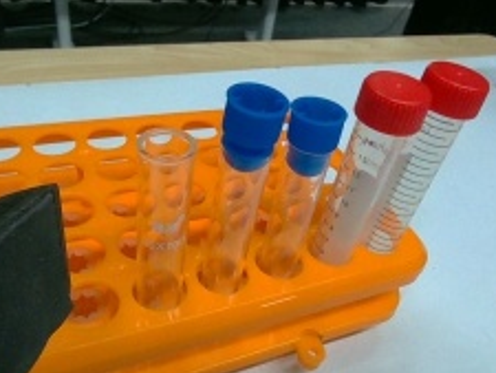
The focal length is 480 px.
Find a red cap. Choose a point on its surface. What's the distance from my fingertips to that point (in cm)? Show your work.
Where the fingertips would meet: pixel (296, 218), depth ≈ 11.4 cm
Red cap: pixel (393, 102), depth ≈ 13.6 cm
Ahead = object depth − fingertip depth = 13.6 − 11.4 = 2.2 cm
Right of the fingertips ≈ 2.9 cm
Down from the fingertips ≈ -3.1 cm
Distance = √(ahead² + right² + down²) = √(2.2² + 2.9² + (-3.1)²) = 4.8 cm
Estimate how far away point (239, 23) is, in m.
2.118
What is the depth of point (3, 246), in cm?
6.8
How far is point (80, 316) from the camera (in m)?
0.157
